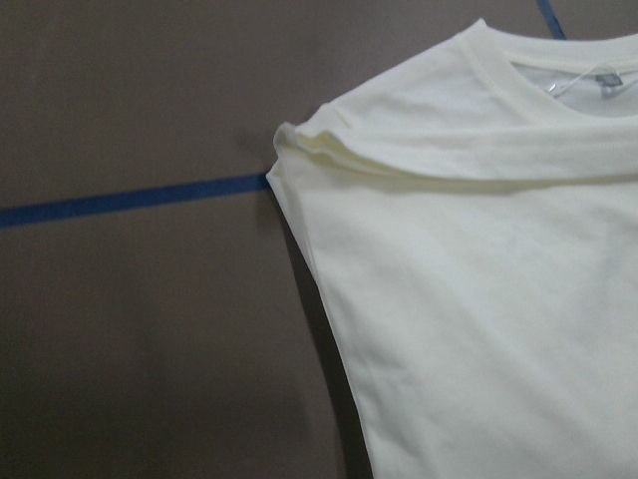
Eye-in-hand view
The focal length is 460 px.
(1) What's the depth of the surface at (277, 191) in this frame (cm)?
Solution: It's roughly 24.4 cm from the lens.
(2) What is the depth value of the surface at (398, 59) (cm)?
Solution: Roughly 28.8 cm from the viewpoint.
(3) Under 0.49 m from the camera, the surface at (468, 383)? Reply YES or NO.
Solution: YES
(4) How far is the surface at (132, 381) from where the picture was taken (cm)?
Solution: The depth is 20.8 cm.
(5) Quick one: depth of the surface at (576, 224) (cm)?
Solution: 26.6 cm or so.
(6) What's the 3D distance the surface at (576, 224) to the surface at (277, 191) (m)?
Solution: Roughly 0.172 m.
